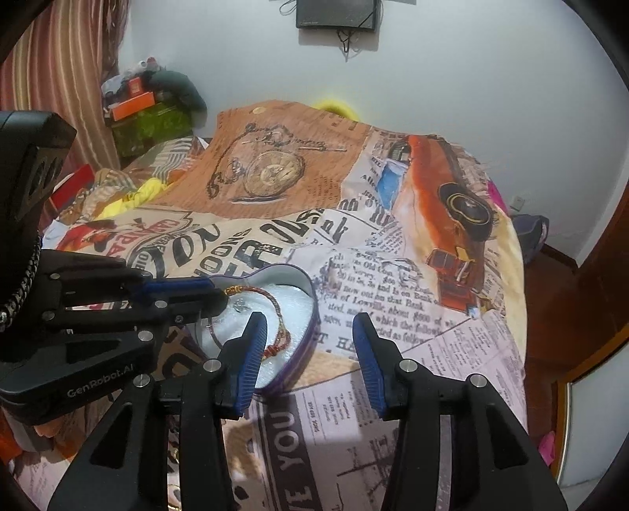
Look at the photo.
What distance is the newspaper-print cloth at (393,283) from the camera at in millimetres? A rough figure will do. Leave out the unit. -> 218
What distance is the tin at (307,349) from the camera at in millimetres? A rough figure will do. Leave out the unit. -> 160
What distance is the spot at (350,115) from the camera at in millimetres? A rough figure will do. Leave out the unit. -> 1151
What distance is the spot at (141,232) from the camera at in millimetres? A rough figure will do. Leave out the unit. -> 308
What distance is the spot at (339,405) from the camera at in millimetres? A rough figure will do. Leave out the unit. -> 148
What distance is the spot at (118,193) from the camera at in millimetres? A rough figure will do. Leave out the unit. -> 675
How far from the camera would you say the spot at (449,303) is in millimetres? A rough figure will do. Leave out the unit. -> 203
